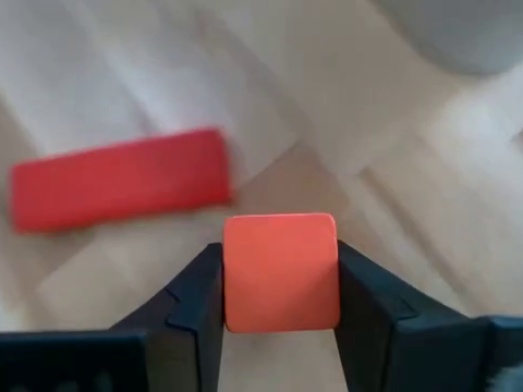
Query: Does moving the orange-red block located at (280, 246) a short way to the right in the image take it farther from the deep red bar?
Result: yes
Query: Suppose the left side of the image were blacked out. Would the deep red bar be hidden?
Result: yes
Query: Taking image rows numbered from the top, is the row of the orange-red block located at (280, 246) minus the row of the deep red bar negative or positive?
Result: positive
